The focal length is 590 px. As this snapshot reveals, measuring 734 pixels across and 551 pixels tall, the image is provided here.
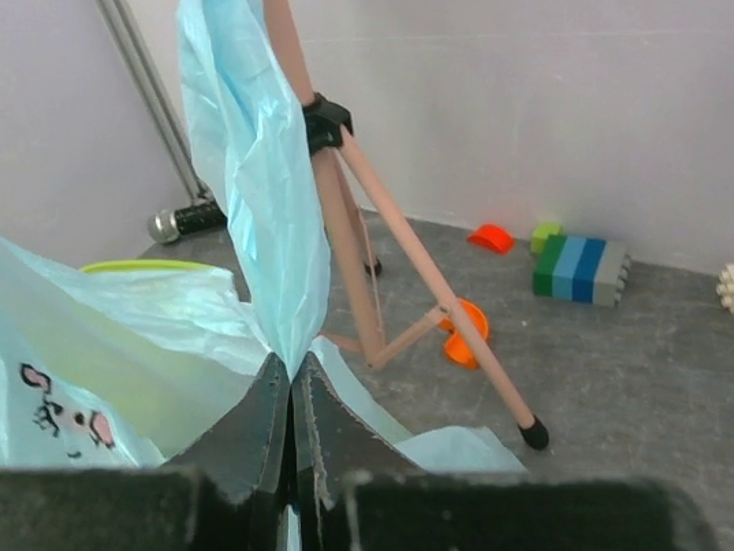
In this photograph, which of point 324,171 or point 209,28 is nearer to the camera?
point 209,28

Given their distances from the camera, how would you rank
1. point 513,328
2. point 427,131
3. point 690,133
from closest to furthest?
point 690,133 < point 513,328 < point 427,131

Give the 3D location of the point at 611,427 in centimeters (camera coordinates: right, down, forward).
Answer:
(20.0, 12.6, 50.8)

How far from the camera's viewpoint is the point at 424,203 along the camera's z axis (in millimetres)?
764

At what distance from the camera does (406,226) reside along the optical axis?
43.0 cm

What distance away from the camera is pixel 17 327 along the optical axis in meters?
0.204

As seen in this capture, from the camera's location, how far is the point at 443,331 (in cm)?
62.4

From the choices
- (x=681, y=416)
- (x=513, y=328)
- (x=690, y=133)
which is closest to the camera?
(x=681, y=416)

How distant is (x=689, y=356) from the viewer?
54.7 cm

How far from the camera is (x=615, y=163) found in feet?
1.965

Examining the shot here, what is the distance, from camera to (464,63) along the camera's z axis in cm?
61.3

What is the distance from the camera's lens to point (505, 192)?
0.688 m

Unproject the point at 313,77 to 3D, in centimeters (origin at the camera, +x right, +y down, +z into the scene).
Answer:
(-6.7, -24.2, 72.7)

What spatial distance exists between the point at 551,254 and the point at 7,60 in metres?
0.703

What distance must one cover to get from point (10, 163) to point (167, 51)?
0.893 ft

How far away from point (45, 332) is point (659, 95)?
20.61 inches

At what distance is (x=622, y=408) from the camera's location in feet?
1.703

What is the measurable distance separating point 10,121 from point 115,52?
192 millimetres

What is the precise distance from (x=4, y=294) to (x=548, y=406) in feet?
1.487

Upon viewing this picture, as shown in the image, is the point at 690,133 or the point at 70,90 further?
the point at 70,90

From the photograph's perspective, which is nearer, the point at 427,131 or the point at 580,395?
the point at 580,395

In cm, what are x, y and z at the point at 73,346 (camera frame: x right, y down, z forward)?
(-10.8, 2.6, 20.4)

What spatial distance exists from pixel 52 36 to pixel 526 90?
2.013 feet
